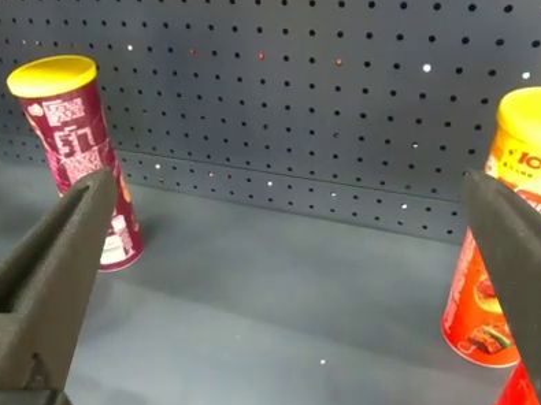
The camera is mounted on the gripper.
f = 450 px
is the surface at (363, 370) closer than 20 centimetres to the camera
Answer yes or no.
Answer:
No
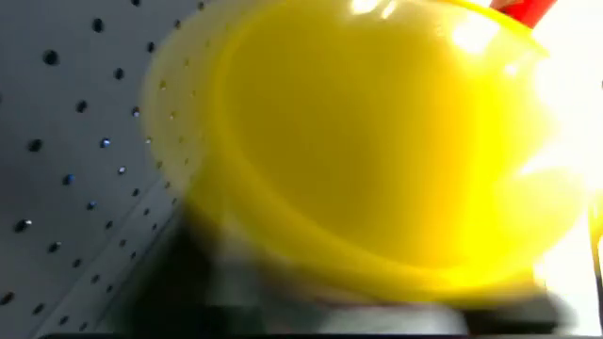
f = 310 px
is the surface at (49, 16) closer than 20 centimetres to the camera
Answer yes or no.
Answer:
Yes
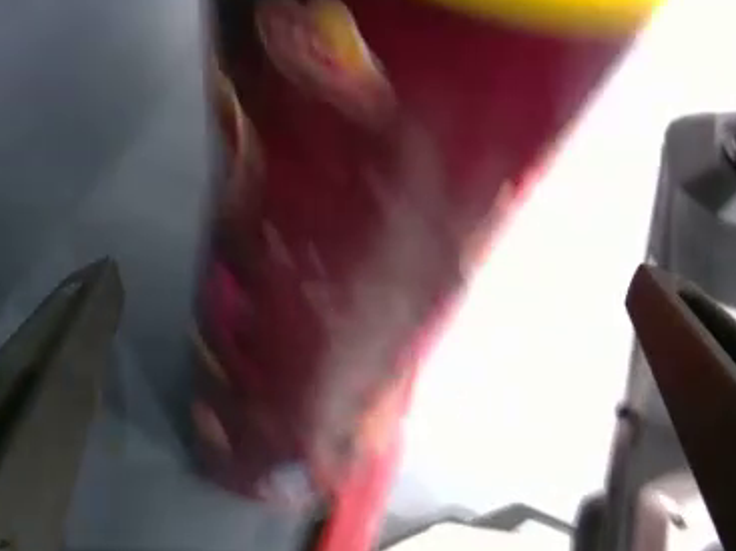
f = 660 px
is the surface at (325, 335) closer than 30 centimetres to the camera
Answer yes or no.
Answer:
Yes
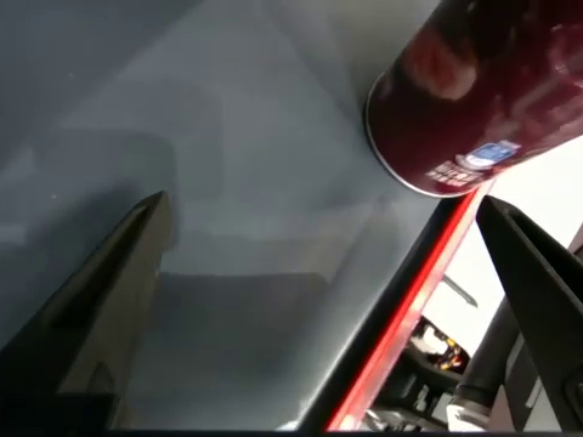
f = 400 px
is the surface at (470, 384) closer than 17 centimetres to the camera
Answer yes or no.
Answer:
No
